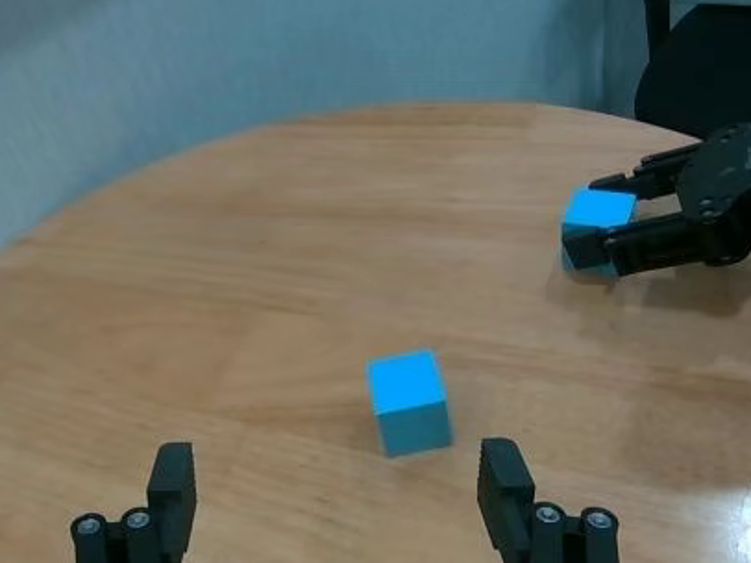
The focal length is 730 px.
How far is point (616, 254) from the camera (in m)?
0.331
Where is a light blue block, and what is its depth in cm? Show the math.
Location: (407, 395)
Edge pixels: (400, 356), (419, 450)
Size in the image = sqrt((419 - 400)^2 + (450 - 356)^2) = 96 px
Physical size ≈ 4.1 cm
Depth = focal length * physical size / size in the image = 730 * 4.1 / 96 = 31.2 cm
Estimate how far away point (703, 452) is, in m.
0.284
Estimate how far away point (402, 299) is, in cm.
39.3
